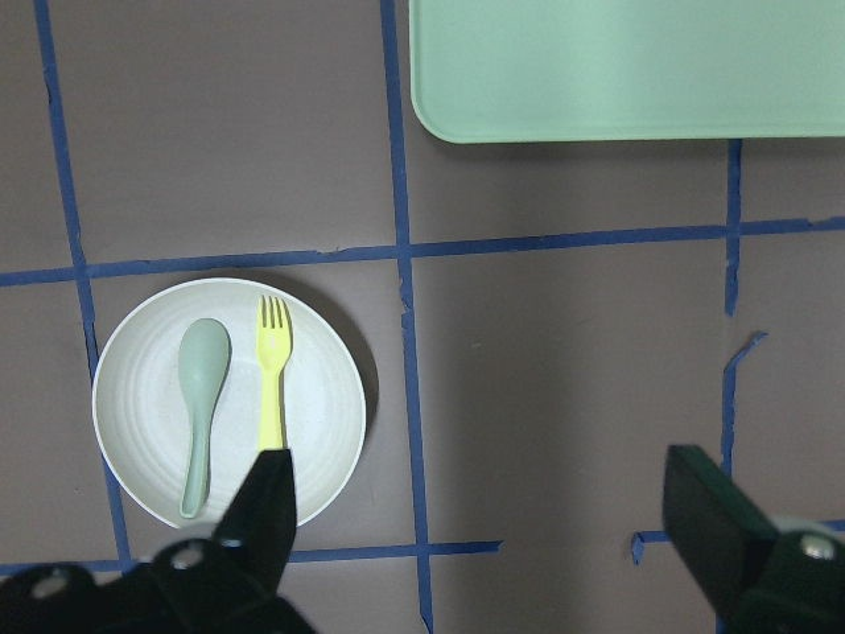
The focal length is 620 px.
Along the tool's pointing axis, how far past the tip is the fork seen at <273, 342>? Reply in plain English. To be level with the fork seen at <273, 342>, the gripper must still advance 0.289 m.
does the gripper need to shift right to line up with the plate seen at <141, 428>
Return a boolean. false
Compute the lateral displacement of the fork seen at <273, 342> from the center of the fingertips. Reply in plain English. The lateral shift required before the jaws line up with the fork seen at <273, 342> is 0.135 m left.
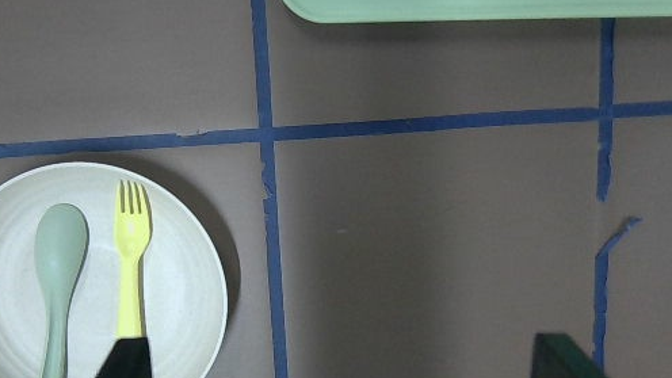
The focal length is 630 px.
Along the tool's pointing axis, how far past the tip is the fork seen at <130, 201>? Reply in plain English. To be level with the fork seen at <130, 201>, the gripper must still advance 0.290 m.
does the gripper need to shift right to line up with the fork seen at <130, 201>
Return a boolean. false
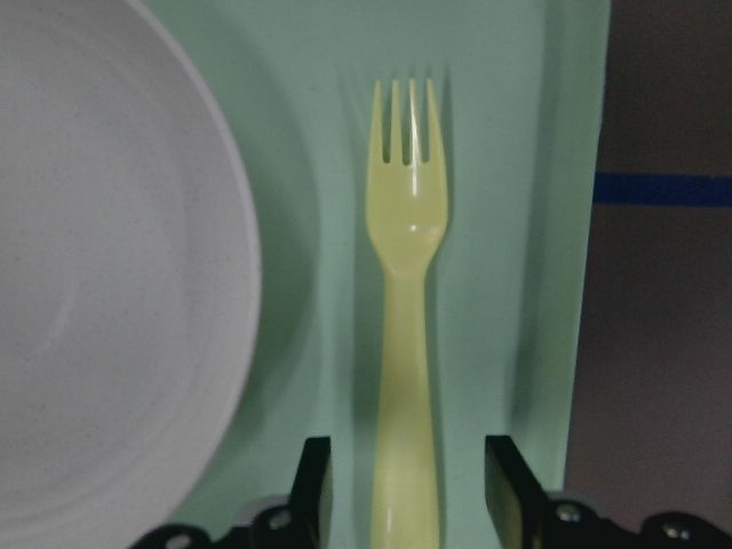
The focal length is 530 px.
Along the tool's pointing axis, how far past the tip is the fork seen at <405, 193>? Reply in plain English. To be level with the fork seen at <405, 193>, the gripper must still advance 0.024 m.
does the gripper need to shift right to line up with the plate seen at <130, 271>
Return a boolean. false
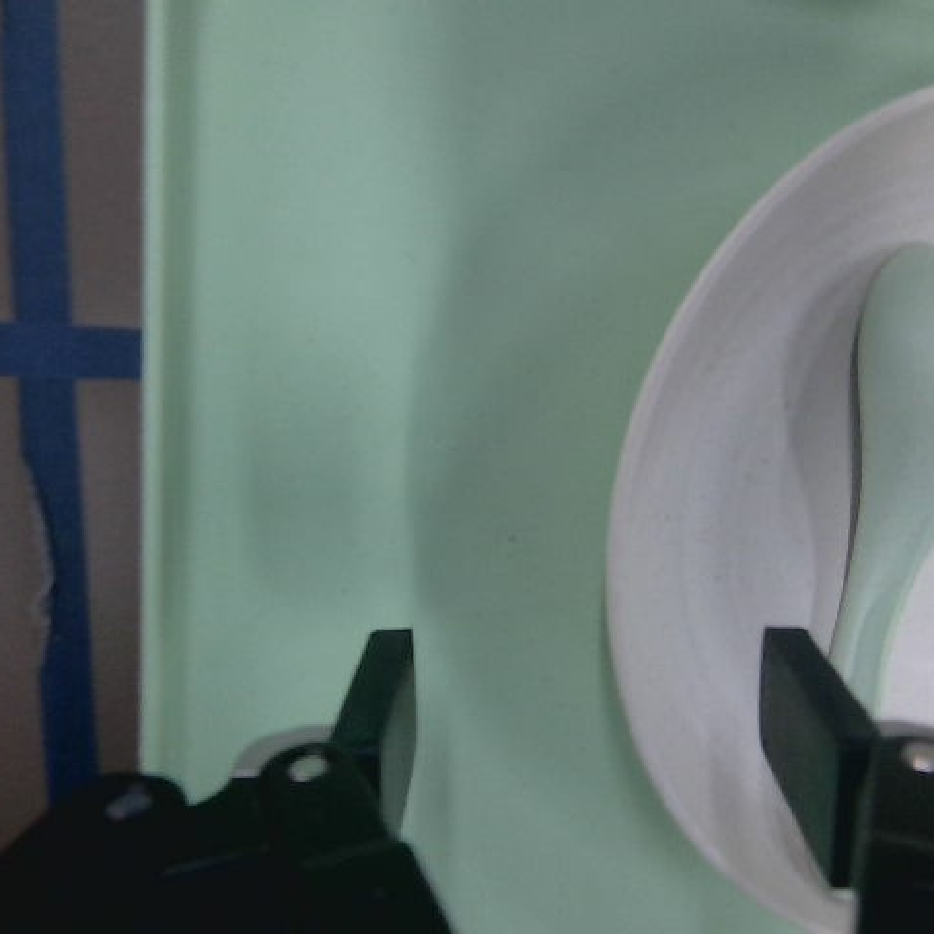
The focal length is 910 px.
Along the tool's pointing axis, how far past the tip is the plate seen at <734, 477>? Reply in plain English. To be level with the plate seen at <734, 477>, the gripper must still advance 0.038 m.
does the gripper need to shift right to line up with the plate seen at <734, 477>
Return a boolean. true
